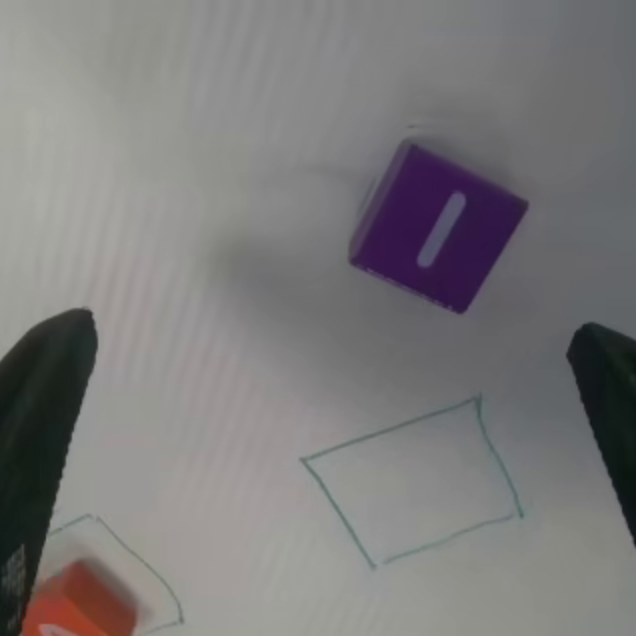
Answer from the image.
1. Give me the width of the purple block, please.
Something like 1.2 inches.
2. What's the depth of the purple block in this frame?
The camera is 5.6 inches from the purple block.
